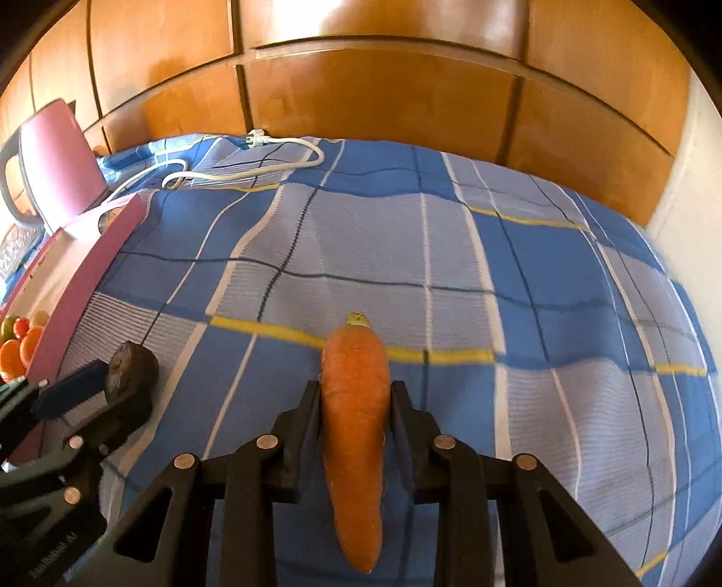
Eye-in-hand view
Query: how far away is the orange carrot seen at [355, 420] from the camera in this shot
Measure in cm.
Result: The distance between the lens and the orange carrot seen at [355, 420] is 9.6 cm.
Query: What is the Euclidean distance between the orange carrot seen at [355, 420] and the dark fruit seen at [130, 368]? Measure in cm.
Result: The straight-line distance between the orange carrot seen at [355, 420] and the dark fruit seen at [130, 368] is 11.5 cm.
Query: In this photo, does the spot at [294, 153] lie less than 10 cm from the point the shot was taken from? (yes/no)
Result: No.
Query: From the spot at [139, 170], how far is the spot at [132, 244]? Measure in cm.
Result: The actual distance between the spot at [139, 170] and the spot at [132, 244] is close to 32.0 cm.
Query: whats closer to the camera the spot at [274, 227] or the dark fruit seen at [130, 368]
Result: Weighing the spot at [274, 227] against the dark fruit seen at [130, 368] for camera distance, the nearer is the dark fruit seen at [130, 368].
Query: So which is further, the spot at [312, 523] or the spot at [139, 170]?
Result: When the spot at [312, 523] and the spot at [139, 170] are compared by camera distance, the farther is the spot at [139, 170].
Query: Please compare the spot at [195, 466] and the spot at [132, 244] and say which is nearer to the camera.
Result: Of the spot at [132, 244] and the spot at [195, 466], the one nearer the lens is the spot at [195, 466].
